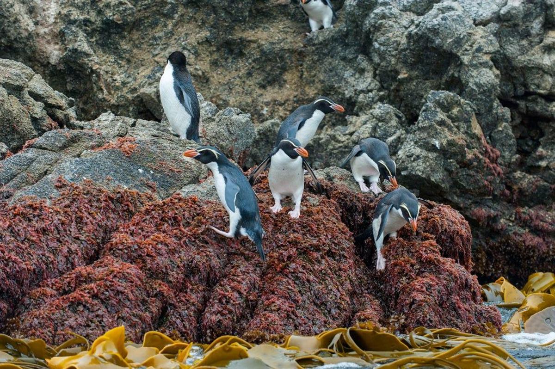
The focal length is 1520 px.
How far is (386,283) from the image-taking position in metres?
13.7

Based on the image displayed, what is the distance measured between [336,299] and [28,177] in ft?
10.5

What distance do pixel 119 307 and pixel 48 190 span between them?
215 cm

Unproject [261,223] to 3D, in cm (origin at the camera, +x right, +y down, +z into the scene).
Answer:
(-15, 35, 1399)

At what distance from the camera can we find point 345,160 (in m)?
17.2

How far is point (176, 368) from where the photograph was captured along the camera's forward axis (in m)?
9.45

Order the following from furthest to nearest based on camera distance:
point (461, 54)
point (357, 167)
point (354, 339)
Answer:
1. point (461, 54)
2. point (357, 167)
3. point (354, 339)

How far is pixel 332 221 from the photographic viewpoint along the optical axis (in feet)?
47.0

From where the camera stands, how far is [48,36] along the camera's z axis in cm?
2212

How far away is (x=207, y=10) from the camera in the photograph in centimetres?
2311

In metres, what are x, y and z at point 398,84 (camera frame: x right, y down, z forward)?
(1.70, -1.41, 21.40)

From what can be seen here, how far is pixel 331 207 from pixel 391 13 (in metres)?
7.24

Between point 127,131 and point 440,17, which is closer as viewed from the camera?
point 127,131

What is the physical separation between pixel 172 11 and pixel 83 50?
71.0 inches

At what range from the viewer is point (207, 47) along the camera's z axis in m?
23.3

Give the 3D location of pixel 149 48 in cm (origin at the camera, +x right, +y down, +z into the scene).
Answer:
(-195, -206, 2314)

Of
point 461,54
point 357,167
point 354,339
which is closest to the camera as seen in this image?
point 354,339

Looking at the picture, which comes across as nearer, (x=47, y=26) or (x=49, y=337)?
(x=49, y=337)

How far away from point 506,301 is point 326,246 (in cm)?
301

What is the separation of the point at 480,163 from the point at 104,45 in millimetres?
6704

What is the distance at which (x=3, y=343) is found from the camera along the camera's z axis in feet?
34.1

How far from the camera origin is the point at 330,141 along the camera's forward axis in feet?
67.0

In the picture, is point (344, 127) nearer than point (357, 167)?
No
